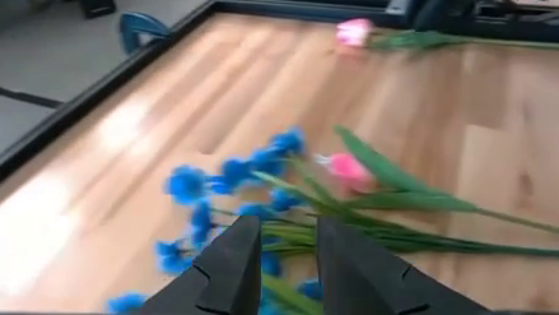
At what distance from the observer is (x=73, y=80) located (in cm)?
240.6

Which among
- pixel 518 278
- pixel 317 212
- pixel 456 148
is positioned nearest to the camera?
pixel 518 278

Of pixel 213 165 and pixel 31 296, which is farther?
pixel 213 165

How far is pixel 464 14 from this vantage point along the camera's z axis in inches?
22.08

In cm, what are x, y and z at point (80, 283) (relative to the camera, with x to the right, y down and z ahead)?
(-15.4, 9.8, 30.9)

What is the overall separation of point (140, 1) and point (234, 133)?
10.760 feet

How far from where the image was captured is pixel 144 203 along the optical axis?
1.211ft

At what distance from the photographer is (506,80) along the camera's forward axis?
480 mm

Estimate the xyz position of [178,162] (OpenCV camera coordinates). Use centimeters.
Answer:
(-10.2, 0.5, 41.0)

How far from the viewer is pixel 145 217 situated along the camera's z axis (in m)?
0.357

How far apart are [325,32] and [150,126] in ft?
0.980

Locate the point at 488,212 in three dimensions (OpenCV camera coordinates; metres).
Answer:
(0.165, 0.044, 0.336)

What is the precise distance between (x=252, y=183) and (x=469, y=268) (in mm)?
186

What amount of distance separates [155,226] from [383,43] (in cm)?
38.3

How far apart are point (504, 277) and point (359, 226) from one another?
0.104 metres

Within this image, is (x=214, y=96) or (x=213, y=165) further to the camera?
(x=214, y=96)

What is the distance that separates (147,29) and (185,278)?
23.61 inches

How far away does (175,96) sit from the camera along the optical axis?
50.3 cm

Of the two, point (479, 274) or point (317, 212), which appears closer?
point (479, 274)

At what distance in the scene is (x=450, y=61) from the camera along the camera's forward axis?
0.520 meters

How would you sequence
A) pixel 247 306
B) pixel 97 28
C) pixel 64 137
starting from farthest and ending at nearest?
1. pixel 97 28
2. pixel 64 137
3. pixel 247 306

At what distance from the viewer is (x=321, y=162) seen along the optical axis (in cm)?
39.7

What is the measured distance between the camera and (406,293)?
0.217 feet
